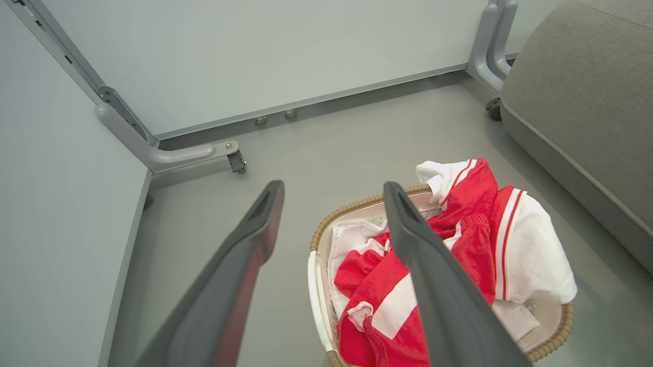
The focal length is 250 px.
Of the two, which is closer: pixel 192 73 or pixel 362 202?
pixel 362 202

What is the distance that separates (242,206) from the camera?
581 mm

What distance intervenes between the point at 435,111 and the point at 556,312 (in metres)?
0.569

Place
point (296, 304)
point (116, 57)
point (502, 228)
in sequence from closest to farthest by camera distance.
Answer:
point (502, 228), point (296, 304), point (116, 57)

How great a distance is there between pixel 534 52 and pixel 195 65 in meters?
0.701

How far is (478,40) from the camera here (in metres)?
0.682

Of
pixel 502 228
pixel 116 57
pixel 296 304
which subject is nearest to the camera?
pixel 502 228

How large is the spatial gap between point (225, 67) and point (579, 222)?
827 mm

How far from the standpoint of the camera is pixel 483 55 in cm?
70.8

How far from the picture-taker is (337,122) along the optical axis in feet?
2.421

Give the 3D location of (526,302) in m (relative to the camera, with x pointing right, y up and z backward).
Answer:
(0.268, -0.173, -0.322)

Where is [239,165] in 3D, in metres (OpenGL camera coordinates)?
(-0.216, 0.023, -0.609)

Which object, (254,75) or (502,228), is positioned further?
(254,75)

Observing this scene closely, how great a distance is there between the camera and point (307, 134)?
71.5cm

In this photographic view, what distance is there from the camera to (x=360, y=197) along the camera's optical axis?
0.563 m

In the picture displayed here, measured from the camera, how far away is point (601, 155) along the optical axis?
0.380m

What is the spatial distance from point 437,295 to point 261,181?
590mm

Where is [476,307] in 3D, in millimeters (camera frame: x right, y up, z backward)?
(36, -32, -58)

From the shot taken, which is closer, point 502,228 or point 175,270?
point 502,228

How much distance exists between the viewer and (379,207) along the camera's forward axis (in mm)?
388

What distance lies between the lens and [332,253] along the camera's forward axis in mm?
380

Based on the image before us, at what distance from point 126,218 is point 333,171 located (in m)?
0.440

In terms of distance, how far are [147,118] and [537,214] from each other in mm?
806
